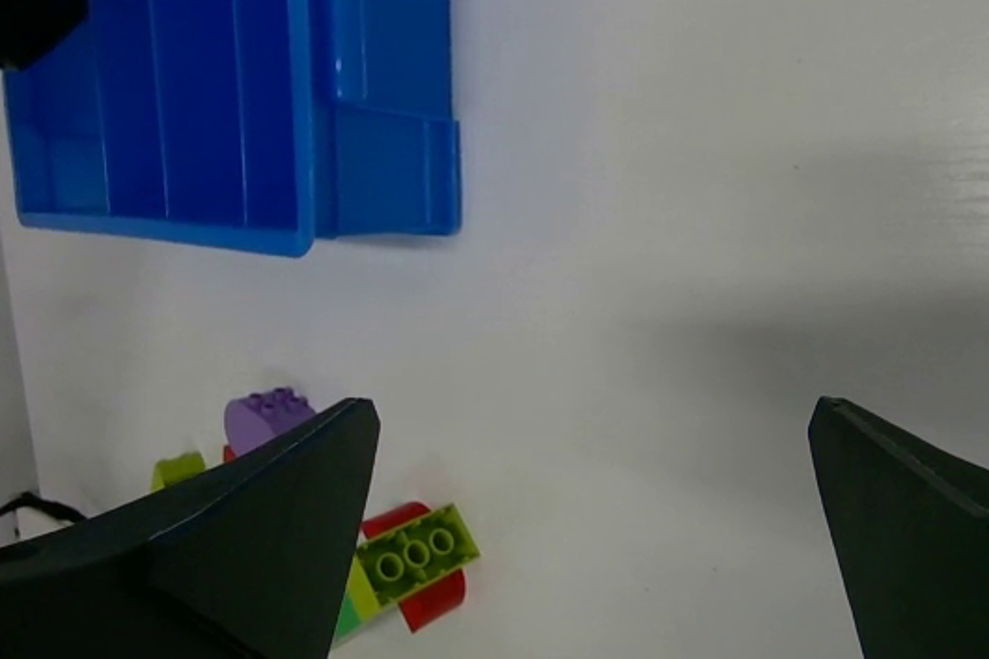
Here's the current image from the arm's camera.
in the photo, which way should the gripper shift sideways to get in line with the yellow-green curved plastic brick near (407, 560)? left
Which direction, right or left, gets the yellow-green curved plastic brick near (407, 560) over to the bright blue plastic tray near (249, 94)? left
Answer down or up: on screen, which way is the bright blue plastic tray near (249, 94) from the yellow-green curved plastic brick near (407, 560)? up
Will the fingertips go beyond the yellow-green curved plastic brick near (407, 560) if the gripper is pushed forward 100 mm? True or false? true
